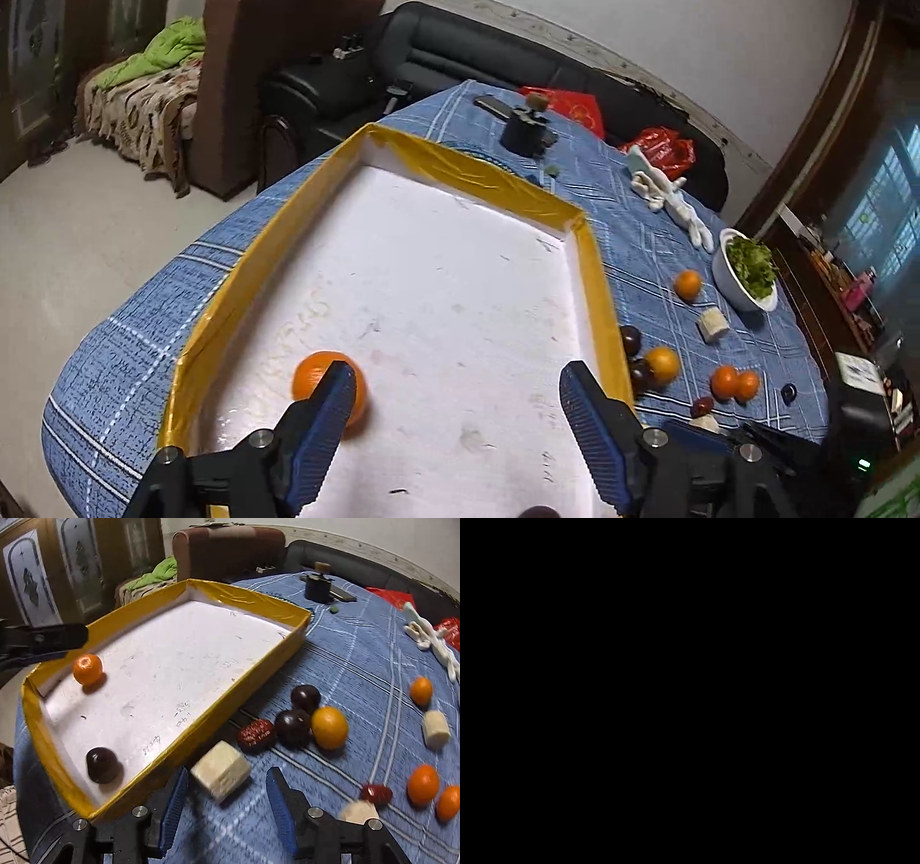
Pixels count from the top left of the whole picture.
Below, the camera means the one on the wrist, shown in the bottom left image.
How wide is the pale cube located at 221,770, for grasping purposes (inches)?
1.2 in
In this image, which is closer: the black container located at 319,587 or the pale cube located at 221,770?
the pale cube
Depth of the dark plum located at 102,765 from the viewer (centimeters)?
13.0 cm
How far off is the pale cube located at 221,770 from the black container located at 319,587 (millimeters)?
425 mm
